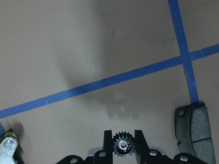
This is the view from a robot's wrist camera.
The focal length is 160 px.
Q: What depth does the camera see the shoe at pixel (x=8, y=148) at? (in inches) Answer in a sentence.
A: In this image, the depth of the shoe at pixel (x=8, y=148) is roughly 7.2 in.
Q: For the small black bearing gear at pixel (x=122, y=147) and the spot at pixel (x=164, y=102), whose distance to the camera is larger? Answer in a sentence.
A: Comparing how far the small black bearing gear at pixel (x=122, y=147) and the spot at pixel (x=164, y=102) are from the camera, the farther is the spot at pixel (x=164, y=102).
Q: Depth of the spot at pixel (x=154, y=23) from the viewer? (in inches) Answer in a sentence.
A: The spot at pixel (x=154, y=23) appears at a camera distance of 6.8 in.
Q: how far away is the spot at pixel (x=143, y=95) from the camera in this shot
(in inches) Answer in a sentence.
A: From the viewpoint of this photo, the spot at pixel (x=143, y=95) is 7.5 in away.
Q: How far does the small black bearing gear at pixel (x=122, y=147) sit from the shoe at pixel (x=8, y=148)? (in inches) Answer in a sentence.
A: distance from the shoe at pixel (x=8, y=148) to the small black bearing gear at pixel (x=122, y=147) is roughly 5.2 in
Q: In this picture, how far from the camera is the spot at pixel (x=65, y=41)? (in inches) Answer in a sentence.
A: Measured from the camera, the spot at pixel (x=65, y=41) is 7.0 in away.
